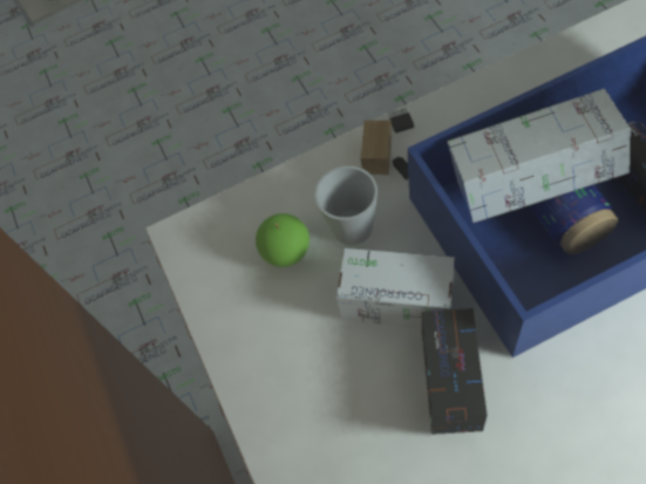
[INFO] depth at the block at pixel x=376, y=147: 101.1 cm
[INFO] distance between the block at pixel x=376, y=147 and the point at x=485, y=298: 26.4 cm
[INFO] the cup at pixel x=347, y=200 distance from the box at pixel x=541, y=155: 26.9 cm
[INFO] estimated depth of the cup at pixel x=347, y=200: 99.7 cm
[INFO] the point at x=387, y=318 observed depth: 91.3 cm
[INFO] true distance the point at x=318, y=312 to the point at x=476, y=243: 23.2 cm
